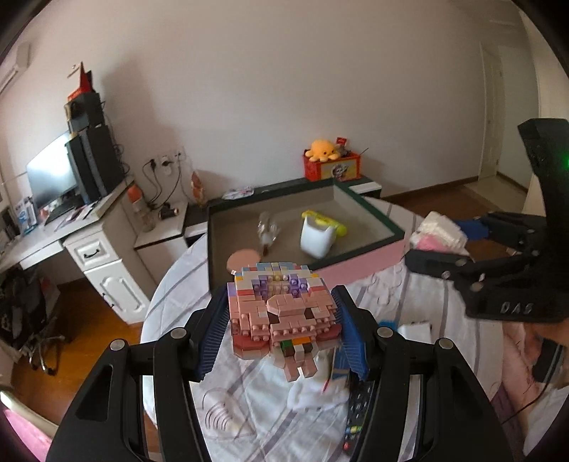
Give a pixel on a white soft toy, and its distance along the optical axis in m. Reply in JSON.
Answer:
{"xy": [313, 391], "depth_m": 0.147}

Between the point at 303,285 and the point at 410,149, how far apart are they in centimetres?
201.5

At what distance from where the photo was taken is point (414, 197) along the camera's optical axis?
1.864 meters

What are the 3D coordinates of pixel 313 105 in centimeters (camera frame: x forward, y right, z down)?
(121.6, 21.9, -81.9)

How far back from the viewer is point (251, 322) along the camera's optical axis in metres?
0.086

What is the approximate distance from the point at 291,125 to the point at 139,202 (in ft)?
3.263

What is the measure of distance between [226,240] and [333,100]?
1305 mm

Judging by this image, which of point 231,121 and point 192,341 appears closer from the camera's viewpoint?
point 192,341

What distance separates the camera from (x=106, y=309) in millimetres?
1142

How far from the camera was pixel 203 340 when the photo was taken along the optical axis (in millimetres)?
72

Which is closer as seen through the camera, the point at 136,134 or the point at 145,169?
the point at 136,134

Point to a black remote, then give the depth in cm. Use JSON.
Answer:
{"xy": [359, 412], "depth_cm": 13.2}

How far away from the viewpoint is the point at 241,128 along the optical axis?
1187 mm

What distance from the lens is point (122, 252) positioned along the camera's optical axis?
2.788ft

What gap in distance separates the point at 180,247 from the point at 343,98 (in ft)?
4.524

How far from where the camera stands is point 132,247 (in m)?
0.962

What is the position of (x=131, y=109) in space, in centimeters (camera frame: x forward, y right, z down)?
(90.7, -86.1, -72.6)

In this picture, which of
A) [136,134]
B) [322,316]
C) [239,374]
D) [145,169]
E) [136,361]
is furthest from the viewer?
[145,169]

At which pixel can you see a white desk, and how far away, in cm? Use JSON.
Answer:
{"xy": [99, 256], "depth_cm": 76.9}

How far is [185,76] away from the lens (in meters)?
0.918
